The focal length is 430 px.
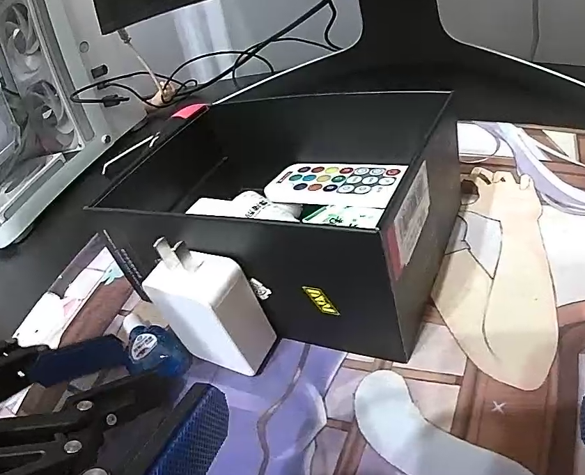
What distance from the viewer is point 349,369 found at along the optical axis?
0.586 feet

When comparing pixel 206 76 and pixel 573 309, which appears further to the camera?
pixel 206 76

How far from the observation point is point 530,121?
0.980ft

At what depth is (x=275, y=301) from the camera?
0.599ft

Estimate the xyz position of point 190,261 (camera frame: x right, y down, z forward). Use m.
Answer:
(-0.044, 0.010, 0.180)

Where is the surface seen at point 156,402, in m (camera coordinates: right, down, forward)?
(-0.068, 0.074, 0.185)

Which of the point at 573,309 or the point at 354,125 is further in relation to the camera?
the point at 354,125

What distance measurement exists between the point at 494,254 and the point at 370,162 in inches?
3.71

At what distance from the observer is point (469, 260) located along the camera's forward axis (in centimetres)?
20.5

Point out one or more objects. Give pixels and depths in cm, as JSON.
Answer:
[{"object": "printed desk mat", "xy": [560, 314], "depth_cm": 16.1}, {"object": "white remote", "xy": [337, 185], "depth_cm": 24.0}]

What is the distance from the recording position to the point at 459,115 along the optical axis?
0.33 m

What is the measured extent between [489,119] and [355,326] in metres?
0.24

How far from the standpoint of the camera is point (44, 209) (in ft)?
1.55

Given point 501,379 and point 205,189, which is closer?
point 501,379

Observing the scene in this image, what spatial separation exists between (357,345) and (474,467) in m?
0.07

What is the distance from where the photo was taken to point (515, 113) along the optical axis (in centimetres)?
31.4

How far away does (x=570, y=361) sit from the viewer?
0.469 feet

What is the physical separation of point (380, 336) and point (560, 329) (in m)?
0.08
